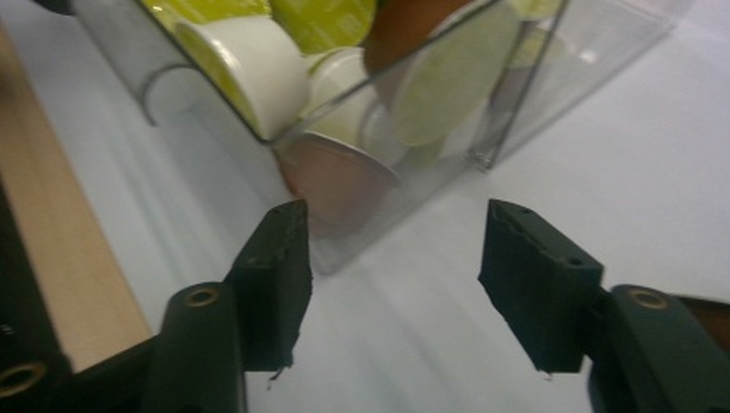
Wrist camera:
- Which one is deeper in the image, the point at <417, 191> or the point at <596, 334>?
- The point at <417, 191>.
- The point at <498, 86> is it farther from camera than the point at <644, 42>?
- No.
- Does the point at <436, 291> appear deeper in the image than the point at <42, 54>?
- No.
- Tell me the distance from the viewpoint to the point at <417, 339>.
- Roughly 153 mm.
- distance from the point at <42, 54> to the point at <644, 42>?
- Roughly 394 mm.
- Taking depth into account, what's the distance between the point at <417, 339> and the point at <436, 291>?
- Roughly 23 mm.
